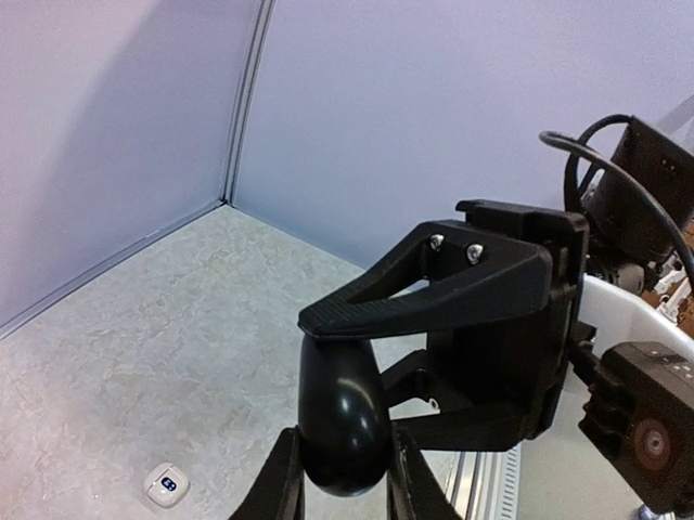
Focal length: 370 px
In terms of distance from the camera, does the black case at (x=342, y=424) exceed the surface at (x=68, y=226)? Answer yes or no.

no

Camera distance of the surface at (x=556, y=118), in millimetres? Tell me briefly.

The surface at (x=556, y=118) sits 639 millimetres from the camera.

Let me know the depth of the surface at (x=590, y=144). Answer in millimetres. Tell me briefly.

The z-distance from the camera to the surface at (x=590, y=144) is 622 millimetres.

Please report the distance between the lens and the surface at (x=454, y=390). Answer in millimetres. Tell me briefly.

The distance from the camera to the surface at (x=454, y=390) is 145 millimetres.

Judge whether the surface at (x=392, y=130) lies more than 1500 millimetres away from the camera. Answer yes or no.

no

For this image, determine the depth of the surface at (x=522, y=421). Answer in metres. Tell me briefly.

Relative to the camera, the surface at (x=522, y=421) sits at a depth of 0.124 metres.

